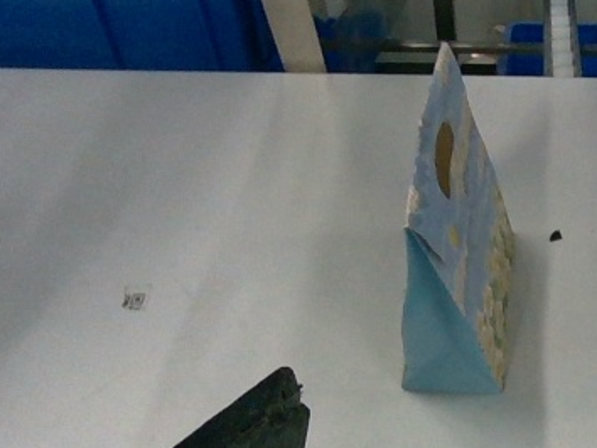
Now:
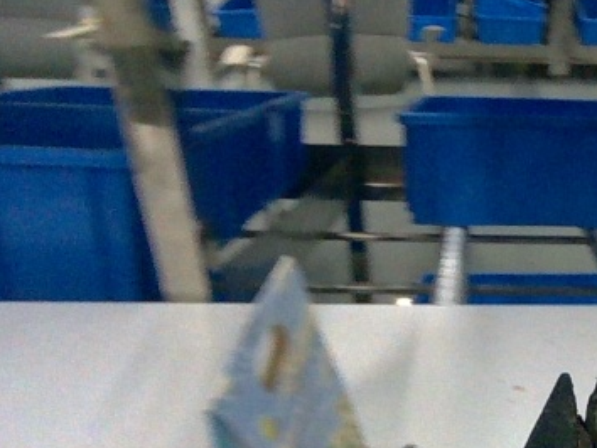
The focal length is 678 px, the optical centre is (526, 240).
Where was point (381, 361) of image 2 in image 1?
[515, 140]
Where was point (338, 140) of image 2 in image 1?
out of view
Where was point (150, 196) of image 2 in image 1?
out of view
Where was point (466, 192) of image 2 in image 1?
out of view
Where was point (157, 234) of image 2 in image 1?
out of view
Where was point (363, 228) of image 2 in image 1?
out of view
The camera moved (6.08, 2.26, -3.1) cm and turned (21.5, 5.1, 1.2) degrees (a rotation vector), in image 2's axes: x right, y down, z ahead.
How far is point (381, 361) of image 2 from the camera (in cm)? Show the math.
In image 1: (515, 140)
Lens distortion: small
With the camera's turn undone = (515, 140) rotated by (-21.5, -5.1, -1.2) degrees = (454, 399)
Shift in x = 454 − 381 = 73 px
Pixels from centre = 454 − 526 = -72 px
Depth = (focal length × move right − pixels from centre × move ahead) / shift = (678 × 6.08 − (-72) × (-3.1)) / 73 = (4122.24 − 223.2) / 73 = 3899.04 / 73 = 53.4 cm
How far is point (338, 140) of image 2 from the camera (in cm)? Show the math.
In image 1: out of view, so can't triangulate
Estimated depth ≈ 124.4 cm
